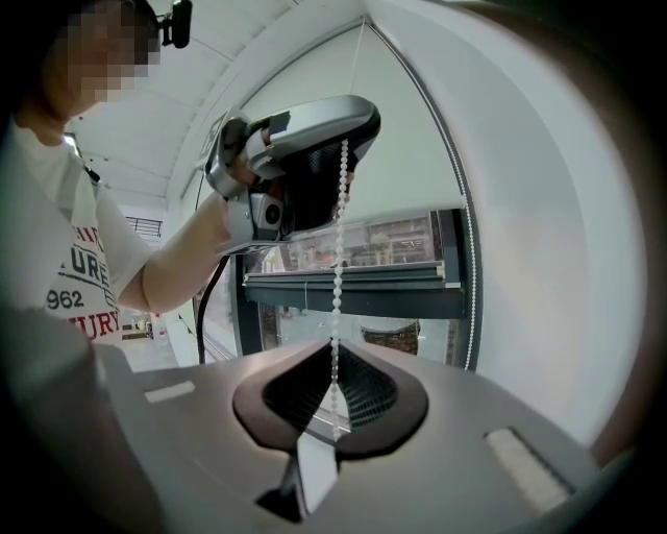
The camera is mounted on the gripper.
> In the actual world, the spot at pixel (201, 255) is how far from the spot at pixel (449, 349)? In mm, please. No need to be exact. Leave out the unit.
551
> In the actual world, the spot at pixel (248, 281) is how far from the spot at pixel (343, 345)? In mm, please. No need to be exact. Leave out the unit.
709
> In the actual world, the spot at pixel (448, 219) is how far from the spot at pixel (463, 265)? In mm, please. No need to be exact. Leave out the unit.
105
